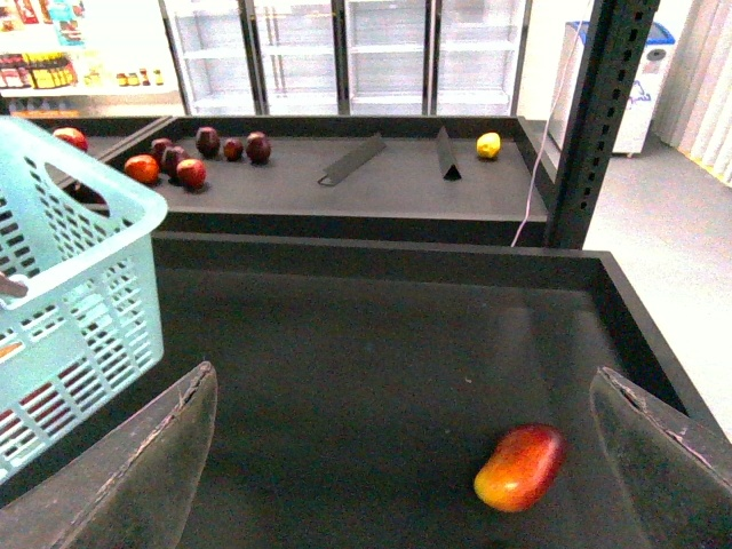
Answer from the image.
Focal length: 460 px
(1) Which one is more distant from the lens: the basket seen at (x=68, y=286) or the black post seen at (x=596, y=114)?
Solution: the black post
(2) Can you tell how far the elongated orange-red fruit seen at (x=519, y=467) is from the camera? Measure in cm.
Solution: ~45.5 cm
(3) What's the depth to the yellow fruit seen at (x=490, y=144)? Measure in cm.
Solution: ~129.1 cm
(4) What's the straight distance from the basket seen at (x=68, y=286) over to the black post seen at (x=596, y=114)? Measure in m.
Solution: ~0.681 m
